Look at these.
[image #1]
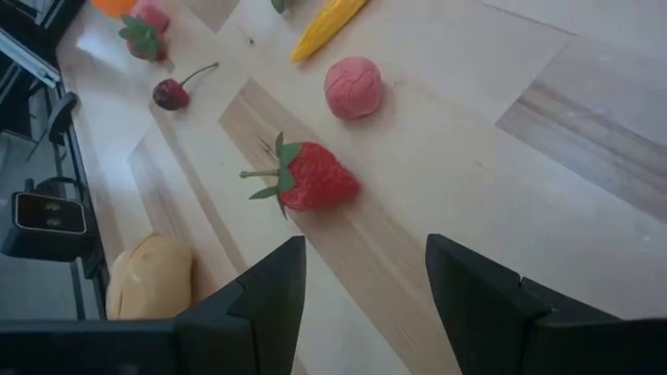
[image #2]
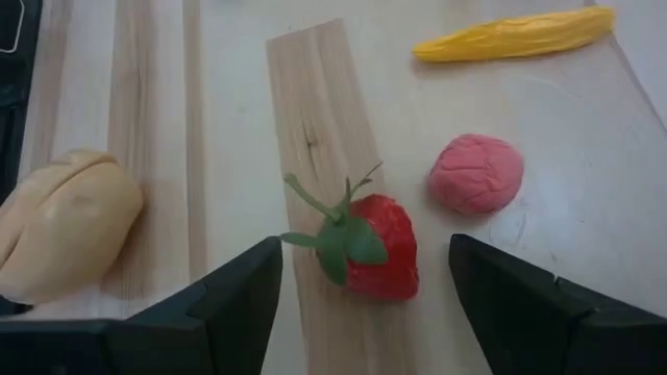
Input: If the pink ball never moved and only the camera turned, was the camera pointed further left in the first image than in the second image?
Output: No
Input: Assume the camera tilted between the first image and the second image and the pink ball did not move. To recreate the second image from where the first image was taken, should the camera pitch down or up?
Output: Up
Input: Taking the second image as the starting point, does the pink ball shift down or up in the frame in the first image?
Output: Up
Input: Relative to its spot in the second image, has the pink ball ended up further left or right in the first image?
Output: Left
